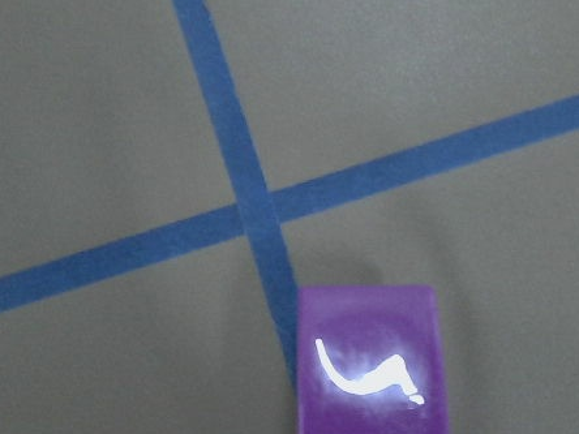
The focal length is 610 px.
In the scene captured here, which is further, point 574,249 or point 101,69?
point 101,69

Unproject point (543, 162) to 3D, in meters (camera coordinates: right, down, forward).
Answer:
(0.074, -0.016, 0.174)

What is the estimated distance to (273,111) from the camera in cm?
18.4

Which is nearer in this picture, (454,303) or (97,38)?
(454,303)

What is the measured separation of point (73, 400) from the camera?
17.5 cm

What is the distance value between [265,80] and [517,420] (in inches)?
4.82

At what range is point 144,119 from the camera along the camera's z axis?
0.614 ft

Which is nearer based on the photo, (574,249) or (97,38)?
(574,249)

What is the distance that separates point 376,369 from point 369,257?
0.146 ft

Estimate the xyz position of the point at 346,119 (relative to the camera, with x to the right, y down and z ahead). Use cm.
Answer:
(1.7, -2.9, 18.2)

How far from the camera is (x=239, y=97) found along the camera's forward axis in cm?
18.6

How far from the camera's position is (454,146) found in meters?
0.18

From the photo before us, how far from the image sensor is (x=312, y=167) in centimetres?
18.0

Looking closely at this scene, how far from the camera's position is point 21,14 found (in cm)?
19.6

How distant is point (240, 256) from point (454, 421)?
77 mm

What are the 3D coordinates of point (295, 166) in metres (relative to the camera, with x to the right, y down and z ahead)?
(0.002, -0.015, 0.180)

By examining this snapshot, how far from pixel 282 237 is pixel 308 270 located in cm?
1.2

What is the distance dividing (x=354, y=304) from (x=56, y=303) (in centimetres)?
9.1

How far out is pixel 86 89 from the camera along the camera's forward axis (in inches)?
7.49

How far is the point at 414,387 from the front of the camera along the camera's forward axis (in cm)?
13.4

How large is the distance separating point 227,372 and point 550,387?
0.09m
